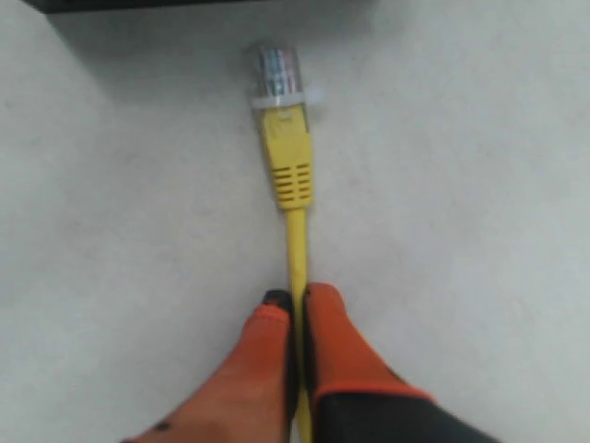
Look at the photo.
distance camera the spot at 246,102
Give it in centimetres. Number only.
12

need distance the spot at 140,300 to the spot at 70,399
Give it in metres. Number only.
0.03

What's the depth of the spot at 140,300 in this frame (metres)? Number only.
0.12

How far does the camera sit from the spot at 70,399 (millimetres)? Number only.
123

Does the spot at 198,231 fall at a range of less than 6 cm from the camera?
nope

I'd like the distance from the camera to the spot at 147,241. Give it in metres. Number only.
0.12

